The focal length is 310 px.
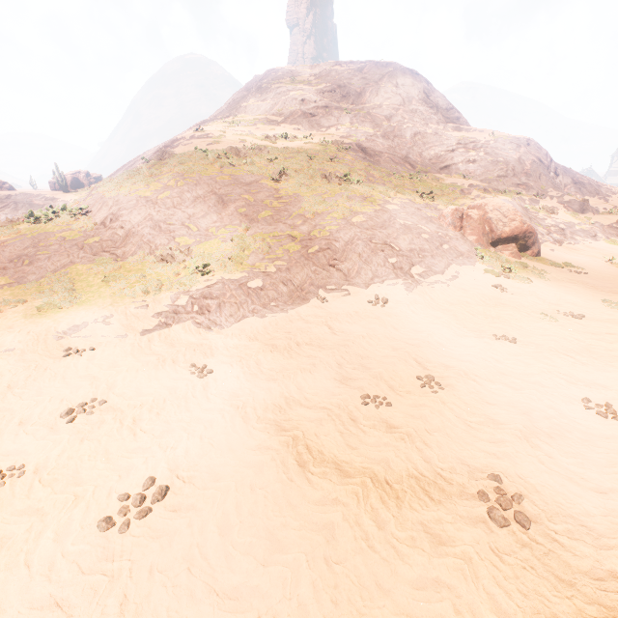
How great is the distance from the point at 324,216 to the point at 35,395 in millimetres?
11600

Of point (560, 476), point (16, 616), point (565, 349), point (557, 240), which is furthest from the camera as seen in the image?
point (557, 240)

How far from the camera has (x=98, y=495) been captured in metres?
4.30

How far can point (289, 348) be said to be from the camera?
8.32 metres

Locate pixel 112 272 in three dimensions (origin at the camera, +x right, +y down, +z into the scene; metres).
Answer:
(-6.75, -1.24, 10.61)

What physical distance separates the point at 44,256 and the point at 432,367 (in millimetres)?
13351

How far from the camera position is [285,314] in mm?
10156

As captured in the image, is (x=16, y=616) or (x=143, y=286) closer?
(x=16, y=616)

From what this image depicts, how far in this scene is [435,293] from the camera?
11750 mm

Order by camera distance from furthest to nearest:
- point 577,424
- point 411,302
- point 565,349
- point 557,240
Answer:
point 557,240
point 411,302
point 565,349
point 577,424

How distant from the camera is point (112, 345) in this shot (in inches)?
311

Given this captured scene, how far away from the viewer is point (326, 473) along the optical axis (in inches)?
184

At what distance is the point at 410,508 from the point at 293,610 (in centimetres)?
187

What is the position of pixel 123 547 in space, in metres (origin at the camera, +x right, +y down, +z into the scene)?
(-2.23, 2.85, 3.70)

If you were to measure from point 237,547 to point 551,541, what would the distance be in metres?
3.80

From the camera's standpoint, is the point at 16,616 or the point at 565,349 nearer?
the point at 16,616

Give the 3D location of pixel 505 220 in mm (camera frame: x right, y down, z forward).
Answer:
(10225, -4597, 16078)

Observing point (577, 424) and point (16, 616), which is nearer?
point (16, 616)

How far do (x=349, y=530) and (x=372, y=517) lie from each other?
1.20 feet

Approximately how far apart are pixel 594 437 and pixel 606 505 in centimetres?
150

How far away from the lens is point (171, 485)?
446 centimetres

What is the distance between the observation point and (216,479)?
4570mm

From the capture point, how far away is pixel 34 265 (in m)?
10.8
